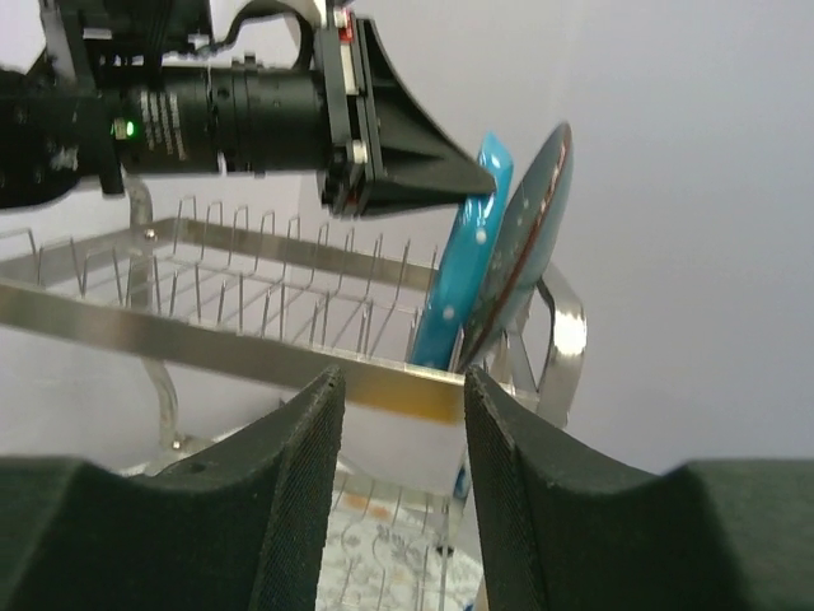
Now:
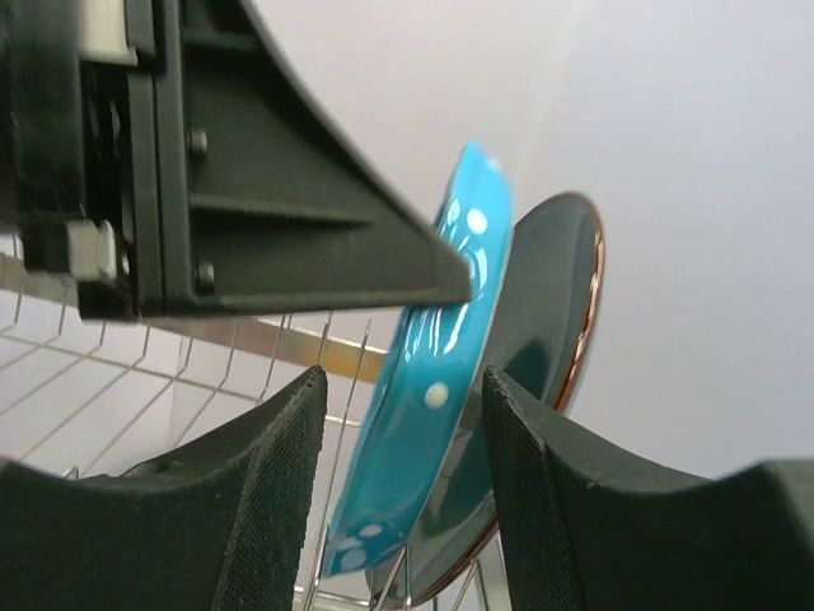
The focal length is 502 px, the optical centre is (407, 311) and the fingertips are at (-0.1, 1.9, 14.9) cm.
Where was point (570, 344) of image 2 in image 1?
[540, 204]
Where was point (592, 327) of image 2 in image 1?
[553, 196]
